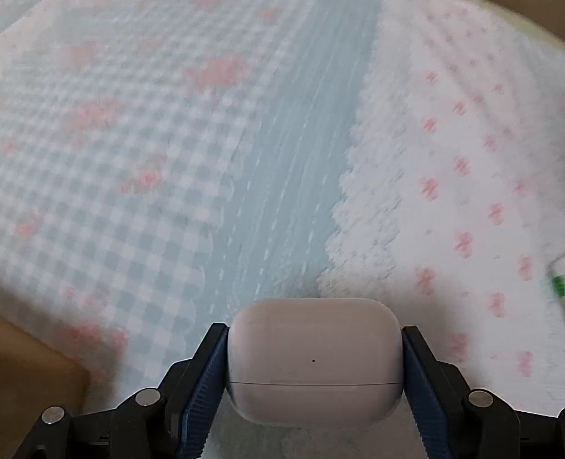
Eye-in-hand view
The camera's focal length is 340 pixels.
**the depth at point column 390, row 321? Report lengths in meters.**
0.101 meters

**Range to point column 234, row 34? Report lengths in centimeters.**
28.4 centimeters

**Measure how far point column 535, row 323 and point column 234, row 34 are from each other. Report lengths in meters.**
0.340 meters

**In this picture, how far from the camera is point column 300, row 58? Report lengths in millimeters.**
265 millimeters

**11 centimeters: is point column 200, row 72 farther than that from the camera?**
yes

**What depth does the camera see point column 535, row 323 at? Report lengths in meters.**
0.169 meters

